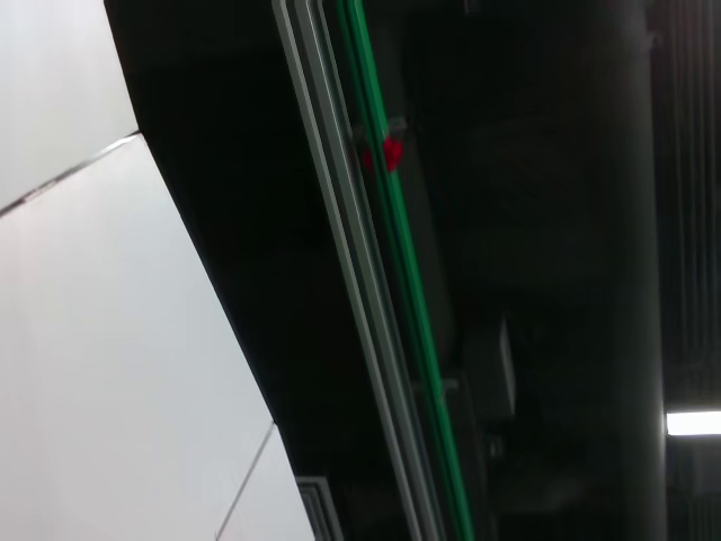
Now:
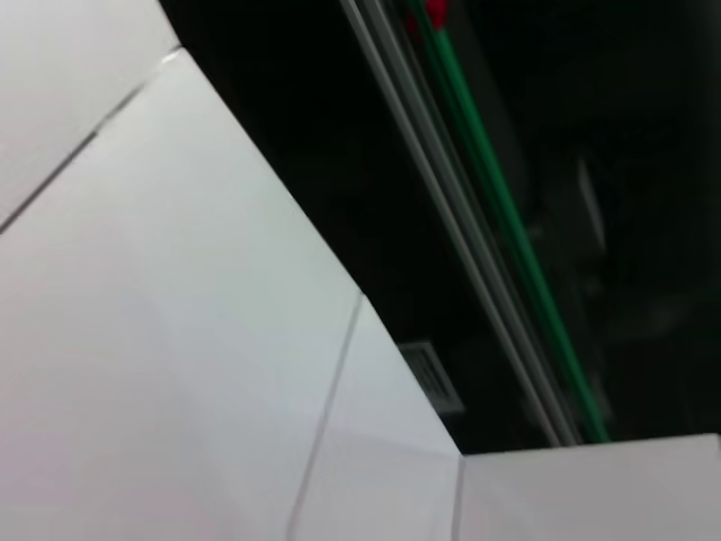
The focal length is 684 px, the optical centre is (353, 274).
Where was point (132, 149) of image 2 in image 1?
[57, 225]
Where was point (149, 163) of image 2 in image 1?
[72, 244]
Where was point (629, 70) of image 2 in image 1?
[559, 247]
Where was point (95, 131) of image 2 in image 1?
[23, 198]
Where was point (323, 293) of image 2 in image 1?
[231, 417]
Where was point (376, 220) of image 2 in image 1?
[297, 340]
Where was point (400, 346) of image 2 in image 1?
[298, 479]
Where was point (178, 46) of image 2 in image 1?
[136, 132]
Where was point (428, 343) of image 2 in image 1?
[325, 479]
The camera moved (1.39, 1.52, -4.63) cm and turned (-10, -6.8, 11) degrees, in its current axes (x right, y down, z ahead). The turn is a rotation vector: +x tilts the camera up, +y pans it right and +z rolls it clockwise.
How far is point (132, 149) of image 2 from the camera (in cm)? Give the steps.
In image 1: (57, 225)
Lens distortion: small
Without the rotation = (57, 225) rotated by (10, 6.8, -11) degrees = (129, 157)
Shift in y = 157 - 149 = 8 px, too small to triangulate
Depth ≈ 64.1 cm
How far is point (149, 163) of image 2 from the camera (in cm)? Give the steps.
In image 1: (72, 244)
Lens distortion: small
Without the rotation = (72, 244) rotated by (10, 6.8, -11) degrees = (147, 172)
Shift in y = 172 - 163 = 9 px, too small to triangulate
Depth ≈ 65.4 cm
